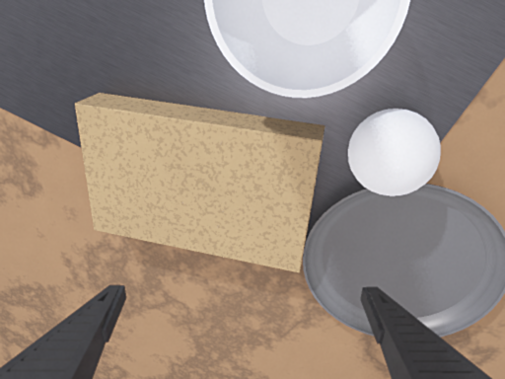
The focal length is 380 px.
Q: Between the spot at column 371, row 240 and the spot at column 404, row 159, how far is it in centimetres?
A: 12
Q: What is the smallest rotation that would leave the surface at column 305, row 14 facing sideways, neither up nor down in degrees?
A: 90
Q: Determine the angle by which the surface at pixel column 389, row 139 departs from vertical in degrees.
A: 51
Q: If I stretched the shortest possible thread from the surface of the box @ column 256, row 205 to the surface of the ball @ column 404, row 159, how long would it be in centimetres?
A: 2
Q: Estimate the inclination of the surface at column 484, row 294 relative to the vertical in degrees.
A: 58
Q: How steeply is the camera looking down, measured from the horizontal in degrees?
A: 59
